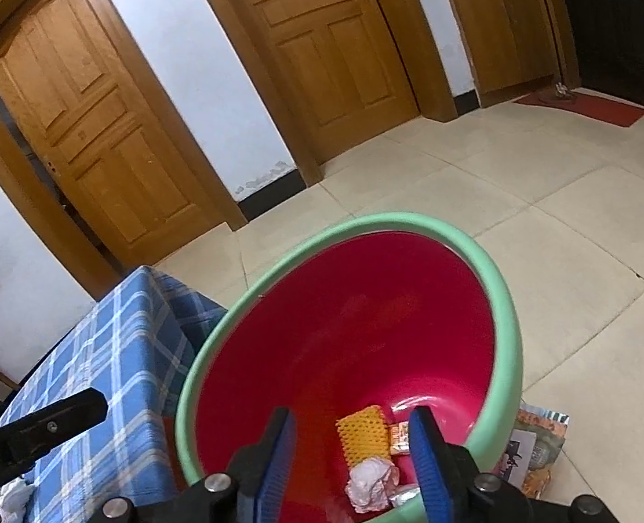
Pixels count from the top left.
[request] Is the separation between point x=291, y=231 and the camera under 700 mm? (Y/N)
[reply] N
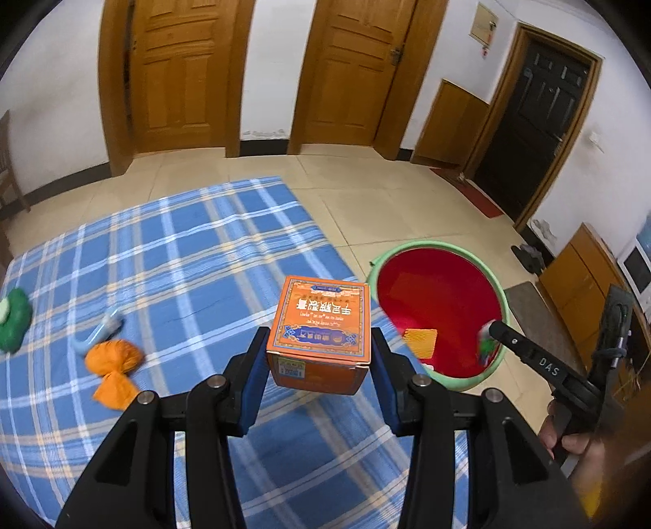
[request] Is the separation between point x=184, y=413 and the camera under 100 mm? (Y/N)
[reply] Y
